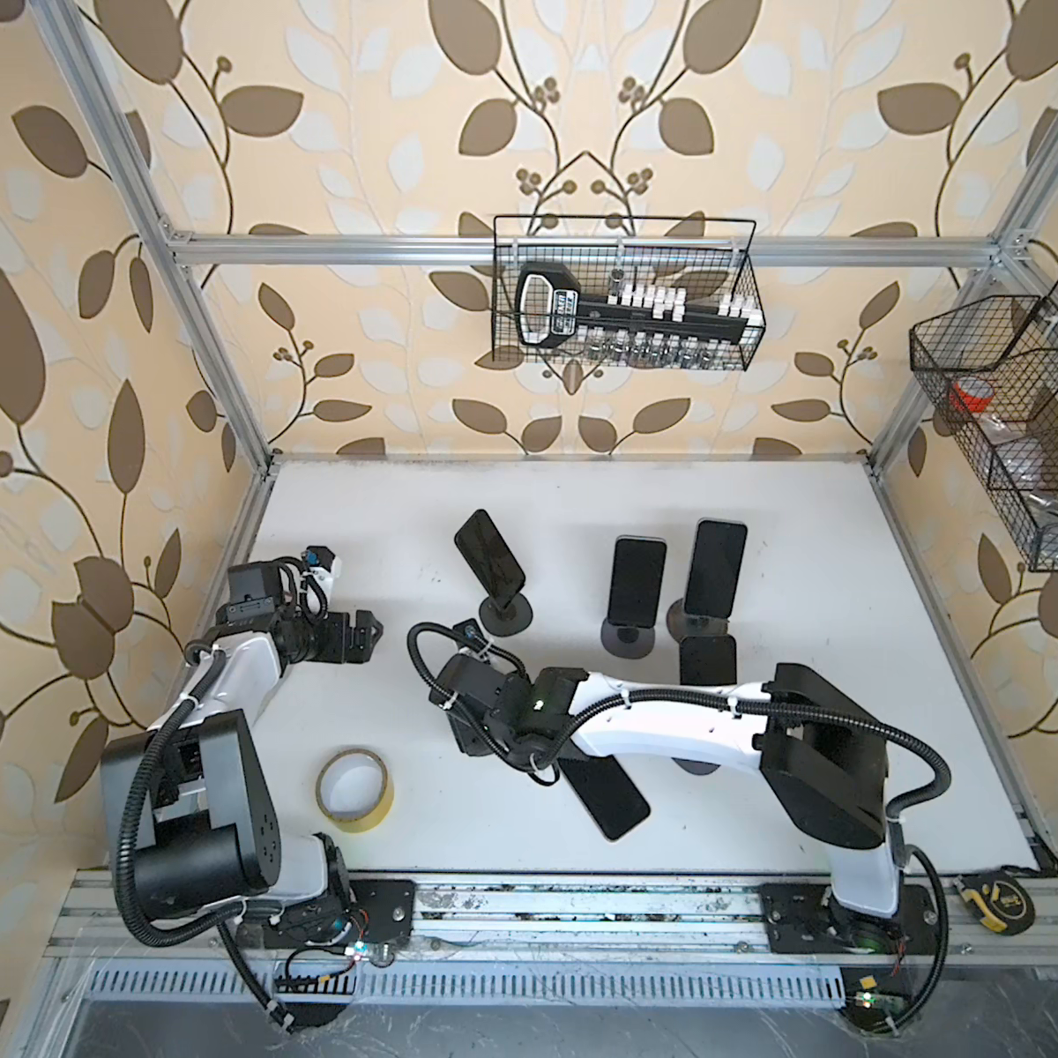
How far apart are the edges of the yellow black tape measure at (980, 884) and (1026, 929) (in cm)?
5.7
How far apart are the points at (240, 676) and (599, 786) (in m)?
0.493
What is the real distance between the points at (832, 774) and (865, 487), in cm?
85.0
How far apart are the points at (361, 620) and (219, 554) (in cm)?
46.6
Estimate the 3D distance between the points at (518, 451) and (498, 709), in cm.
70.1
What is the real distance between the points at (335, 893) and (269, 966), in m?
0.146
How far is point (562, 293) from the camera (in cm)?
83.4
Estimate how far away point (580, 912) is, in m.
0.767
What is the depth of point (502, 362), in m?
1.115
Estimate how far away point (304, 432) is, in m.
1.227
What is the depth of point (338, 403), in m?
1.163
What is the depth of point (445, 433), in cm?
121.5
